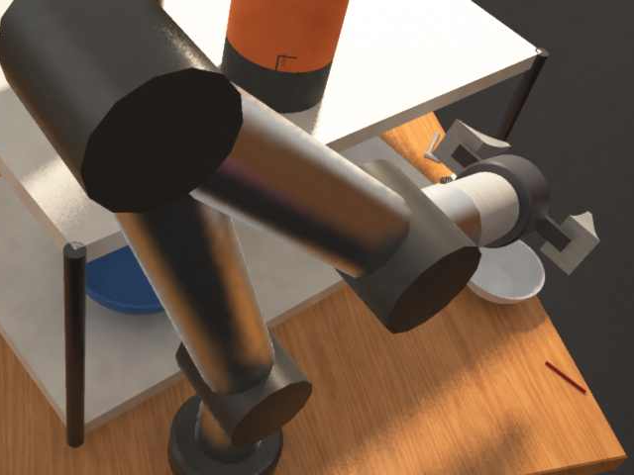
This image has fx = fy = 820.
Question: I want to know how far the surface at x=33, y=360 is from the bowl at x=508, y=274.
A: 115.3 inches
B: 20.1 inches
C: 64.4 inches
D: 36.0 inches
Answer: B

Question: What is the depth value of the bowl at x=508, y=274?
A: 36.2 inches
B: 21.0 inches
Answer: A

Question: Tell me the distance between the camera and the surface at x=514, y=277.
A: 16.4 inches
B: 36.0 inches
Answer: B

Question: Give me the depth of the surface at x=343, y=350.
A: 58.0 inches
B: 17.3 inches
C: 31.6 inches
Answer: C

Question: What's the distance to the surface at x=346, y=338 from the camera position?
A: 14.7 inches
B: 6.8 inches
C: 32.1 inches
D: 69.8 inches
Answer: C

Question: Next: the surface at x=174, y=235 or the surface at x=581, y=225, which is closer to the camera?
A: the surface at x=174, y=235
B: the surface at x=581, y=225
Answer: A

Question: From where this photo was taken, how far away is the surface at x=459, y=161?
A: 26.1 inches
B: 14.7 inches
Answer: A

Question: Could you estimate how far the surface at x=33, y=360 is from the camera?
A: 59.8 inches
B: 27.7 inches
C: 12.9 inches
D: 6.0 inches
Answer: B

